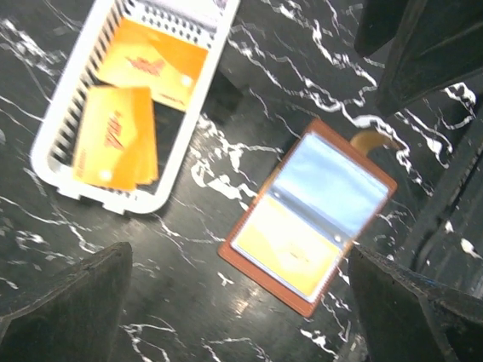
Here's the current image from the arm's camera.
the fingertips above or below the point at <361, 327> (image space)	above
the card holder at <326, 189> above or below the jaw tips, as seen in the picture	above
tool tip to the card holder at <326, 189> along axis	15.2 centimeters
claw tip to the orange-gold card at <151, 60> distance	25.2 centimeters
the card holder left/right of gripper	right
